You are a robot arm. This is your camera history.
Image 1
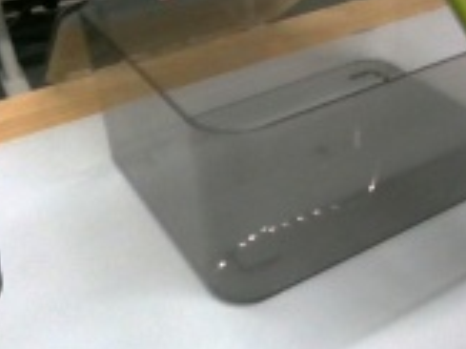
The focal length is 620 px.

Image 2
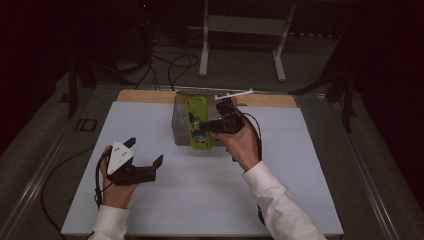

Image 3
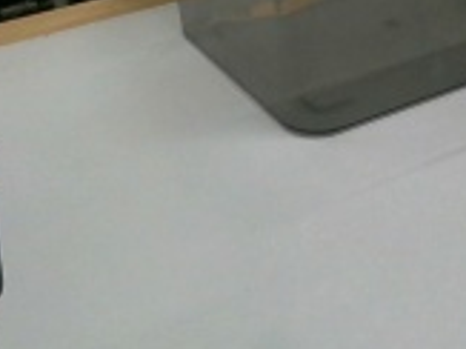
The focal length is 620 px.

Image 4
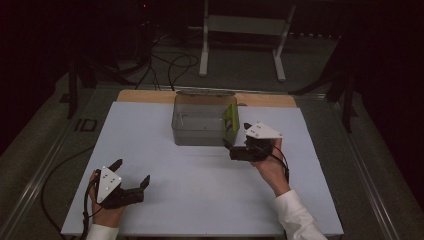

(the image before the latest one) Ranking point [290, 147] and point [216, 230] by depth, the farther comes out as point [290, 147].
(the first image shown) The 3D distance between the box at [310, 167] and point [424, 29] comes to 0.23m.
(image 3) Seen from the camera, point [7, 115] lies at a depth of 0.34m.
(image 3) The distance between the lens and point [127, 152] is 0.30m.
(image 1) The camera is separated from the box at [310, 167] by 0.26m.
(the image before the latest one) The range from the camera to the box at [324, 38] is 0.26m.
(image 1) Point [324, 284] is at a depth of 0.30m.
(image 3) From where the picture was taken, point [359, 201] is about 0.25m away.
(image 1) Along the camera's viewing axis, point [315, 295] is 0.30m out.
